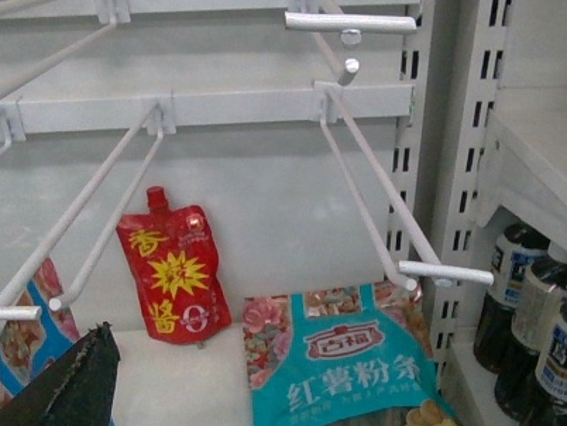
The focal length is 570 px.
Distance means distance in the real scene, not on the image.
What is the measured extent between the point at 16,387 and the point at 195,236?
0.926ft

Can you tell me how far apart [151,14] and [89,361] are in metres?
0.432

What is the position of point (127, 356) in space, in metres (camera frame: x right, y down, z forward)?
(-0.164, 0.153, 0.603)

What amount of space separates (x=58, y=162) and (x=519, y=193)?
16.48 inches

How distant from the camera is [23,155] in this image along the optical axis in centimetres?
52.8

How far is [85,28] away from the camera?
0.472 meters

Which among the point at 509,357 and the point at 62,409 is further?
the point at 509,357

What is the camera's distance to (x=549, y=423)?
0.503 metres

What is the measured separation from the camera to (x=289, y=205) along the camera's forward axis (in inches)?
23.03

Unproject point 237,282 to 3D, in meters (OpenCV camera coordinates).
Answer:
(-0.049, 0.077, 0.622)

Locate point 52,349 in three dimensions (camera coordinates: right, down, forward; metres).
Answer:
(-0.144, 0.086, 0.358)

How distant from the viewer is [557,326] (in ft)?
1.548

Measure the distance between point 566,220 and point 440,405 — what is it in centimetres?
19.2

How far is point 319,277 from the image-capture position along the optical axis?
63.3cm

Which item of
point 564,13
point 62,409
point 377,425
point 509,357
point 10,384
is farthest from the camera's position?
point 509,357

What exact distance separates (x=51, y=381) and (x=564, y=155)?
45.6 centimetres

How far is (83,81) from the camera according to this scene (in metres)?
0.492

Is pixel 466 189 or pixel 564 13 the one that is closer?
pixel 564 13

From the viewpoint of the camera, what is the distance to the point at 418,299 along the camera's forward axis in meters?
0.627

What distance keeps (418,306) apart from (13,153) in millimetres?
433

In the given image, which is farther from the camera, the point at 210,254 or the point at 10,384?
the point at 210,254

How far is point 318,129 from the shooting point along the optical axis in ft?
1.789

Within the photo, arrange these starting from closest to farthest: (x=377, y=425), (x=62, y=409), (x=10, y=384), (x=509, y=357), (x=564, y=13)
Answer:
(x=62, y=409), (x=10, y=384), (x=377, y=425), (x=564, y=13), (x=509, y=357)
